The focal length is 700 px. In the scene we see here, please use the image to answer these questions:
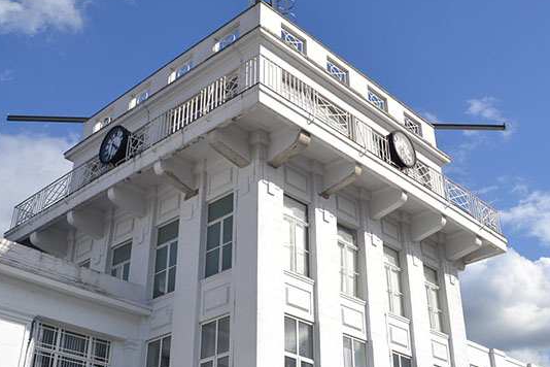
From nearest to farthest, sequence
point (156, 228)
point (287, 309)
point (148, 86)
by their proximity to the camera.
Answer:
1. point (287, 309)
2. point (156, 228)
3. point (148, 86)

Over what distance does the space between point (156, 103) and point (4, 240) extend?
766 cm

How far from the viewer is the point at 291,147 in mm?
18595

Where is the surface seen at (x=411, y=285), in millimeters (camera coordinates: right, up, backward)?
(4307, -3191, -22154)

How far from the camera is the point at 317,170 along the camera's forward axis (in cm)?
2048

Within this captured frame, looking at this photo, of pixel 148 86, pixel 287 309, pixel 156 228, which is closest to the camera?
pixel 287 309

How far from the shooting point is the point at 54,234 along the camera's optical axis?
24.4 metres

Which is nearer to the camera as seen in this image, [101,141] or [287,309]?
[287,309]

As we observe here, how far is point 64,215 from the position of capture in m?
23.3

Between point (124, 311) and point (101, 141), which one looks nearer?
point (124, 311)

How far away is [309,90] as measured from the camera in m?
21.6

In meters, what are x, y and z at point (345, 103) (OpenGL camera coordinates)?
(2.35, 2.65, -23.11)

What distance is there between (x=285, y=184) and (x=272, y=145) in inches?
45.2

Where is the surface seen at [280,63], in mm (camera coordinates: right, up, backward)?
(172, 3627, -20993)

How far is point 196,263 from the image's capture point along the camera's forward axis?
1901 cm

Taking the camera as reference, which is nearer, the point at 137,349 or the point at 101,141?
the point at 137,349

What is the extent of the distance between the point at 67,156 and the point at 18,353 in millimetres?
11745

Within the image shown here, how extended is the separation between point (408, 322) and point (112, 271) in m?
9.33

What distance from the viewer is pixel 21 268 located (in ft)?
56.8

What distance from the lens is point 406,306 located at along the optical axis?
71.5ft

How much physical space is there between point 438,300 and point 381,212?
4.44 meters

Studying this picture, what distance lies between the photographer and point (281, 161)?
62.0ft

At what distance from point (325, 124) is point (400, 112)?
23.9 ft
